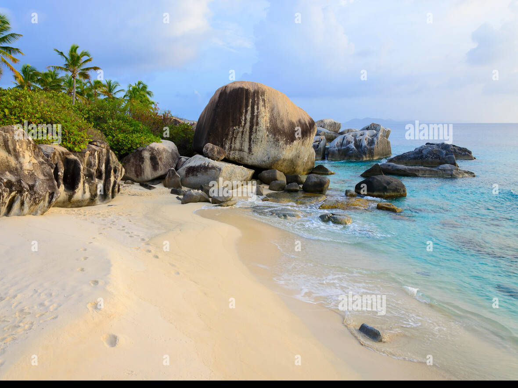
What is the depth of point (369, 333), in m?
4.65
